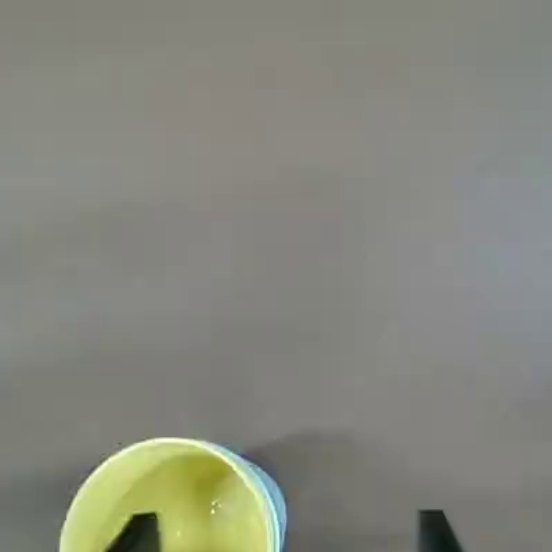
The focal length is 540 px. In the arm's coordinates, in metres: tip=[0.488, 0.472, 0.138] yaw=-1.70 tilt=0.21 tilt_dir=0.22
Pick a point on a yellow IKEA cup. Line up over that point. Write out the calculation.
Yellow IKEA cup: at (220, 511)
Going straight down, the gripper lands at: (324, 457)
Error right in the image ≈ -0.048 m
Error up in the image ≈ -0.021 m
Image right, in the arm's axes = (cos(yaw), sin(yaw)) = (cos(-1.70), sin(-1.70)) = (-0.129, -0.992)
Image up, in the arm's axes = (-sin(yaw), cos(yaw)) = (0.992, -0.129)
Move = error right * image right + error up * image up = -0.048 * (-0.129, -0.992) + (-0.021) * (0.992, -0.129) = (-0.015, 0.050) m
Target = tip + move = (0.488, 0.472) + (-0.015, 0.050) = (0.473, 0.522) m
Length of the move = sqrt((-0.015)^2 + 0.050^2) = 0.052 m
Lined up before moving (within 0.02 m)? 0.052 >= 0.02, so no
